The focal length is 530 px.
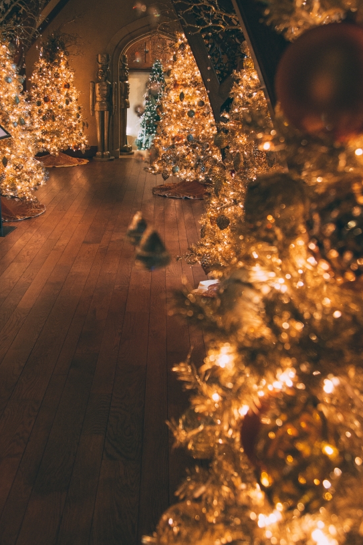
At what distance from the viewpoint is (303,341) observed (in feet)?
3.27

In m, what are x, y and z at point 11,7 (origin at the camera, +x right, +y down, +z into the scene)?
(-2.25, -3.51, 6.75)

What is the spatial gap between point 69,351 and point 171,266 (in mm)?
1692

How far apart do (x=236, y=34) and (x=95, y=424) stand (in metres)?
3.23

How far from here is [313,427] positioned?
1030 millimetres

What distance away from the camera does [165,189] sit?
25.4 feet

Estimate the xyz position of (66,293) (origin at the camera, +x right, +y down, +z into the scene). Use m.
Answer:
(-0.89, 0.16, 4.08)

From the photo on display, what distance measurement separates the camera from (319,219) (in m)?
0.94

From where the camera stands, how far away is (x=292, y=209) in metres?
1.01

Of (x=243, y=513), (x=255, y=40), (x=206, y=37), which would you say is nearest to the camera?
(x=243, y=513)

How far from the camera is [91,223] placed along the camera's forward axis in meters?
6.01

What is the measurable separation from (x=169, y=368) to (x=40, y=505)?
3.81ft

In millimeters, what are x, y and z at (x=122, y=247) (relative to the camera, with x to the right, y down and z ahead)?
(-591, -254, 5235)

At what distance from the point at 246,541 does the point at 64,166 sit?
918 centimetres

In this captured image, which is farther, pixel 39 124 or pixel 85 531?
pixel 39 124

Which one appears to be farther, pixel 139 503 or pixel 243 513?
pixel 139 503

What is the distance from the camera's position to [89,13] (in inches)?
395

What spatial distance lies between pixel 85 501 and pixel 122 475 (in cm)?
20

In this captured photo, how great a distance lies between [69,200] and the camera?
7077mm

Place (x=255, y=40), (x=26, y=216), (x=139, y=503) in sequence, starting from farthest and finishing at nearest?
(x=26, y=216)
(x=139, y=503)
(x=255, y=40)

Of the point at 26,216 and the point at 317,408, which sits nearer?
the point at 317,408

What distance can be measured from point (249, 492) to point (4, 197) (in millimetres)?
5896

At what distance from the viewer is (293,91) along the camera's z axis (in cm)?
96
